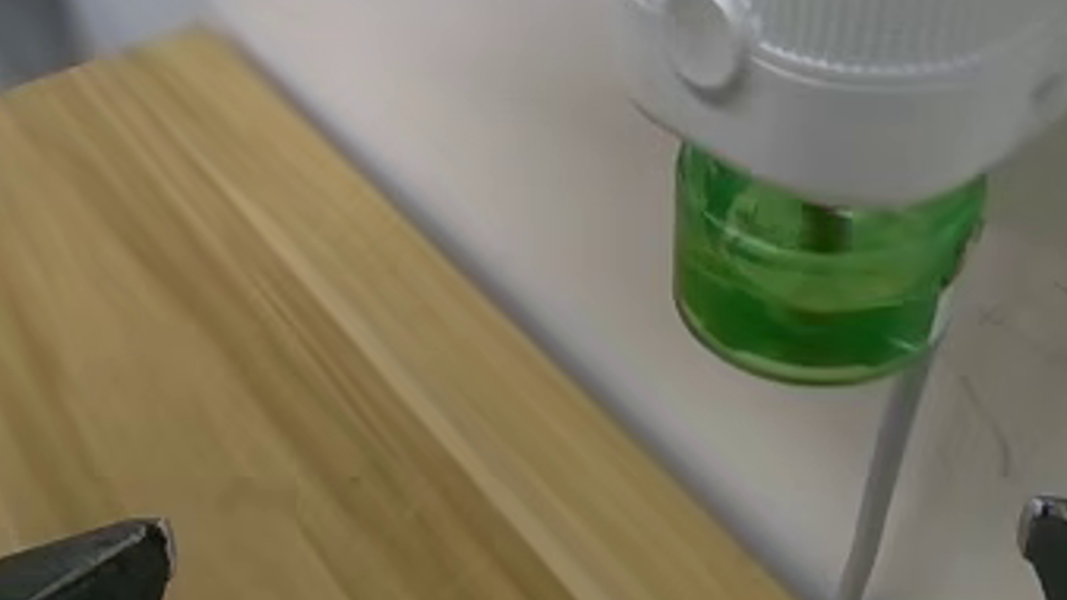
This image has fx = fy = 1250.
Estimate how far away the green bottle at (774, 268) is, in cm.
18.8
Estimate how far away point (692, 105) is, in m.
0.147
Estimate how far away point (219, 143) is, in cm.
57.0
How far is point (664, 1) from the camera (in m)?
0.138
